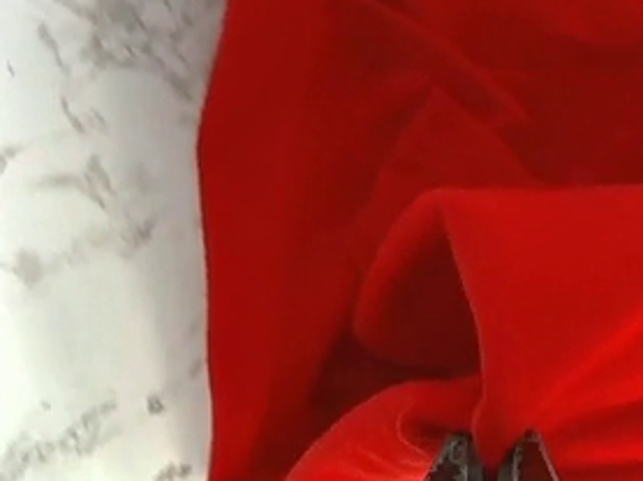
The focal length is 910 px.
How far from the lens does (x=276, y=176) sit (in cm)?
25.1

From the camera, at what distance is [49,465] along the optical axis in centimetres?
27.6

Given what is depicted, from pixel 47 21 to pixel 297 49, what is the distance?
5.9 cm

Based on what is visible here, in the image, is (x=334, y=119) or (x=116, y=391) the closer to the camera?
(x=334, y=119)

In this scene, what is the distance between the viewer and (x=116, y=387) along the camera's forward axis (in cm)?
27.5

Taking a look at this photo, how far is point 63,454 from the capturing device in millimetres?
277

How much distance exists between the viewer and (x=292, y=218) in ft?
0.83

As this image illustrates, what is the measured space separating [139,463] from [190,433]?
0.056ft

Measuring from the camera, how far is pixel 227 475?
27.7 cm

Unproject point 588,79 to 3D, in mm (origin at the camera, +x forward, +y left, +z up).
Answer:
(280, -83, 51)

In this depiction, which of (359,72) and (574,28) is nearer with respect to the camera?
(359,72)

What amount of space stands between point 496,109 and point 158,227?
101mm

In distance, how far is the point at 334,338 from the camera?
0.26 meters

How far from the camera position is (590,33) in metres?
0.28

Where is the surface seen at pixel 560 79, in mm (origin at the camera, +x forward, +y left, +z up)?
(277, -73, 50)

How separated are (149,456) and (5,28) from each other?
12.7 cm

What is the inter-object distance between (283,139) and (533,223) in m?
0.10

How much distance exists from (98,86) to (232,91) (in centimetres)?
3.3

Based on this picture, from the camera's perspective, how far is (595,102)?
0.28 metres

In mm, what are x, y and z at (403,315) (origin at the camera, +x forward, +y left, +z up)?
(240, -22, -20)
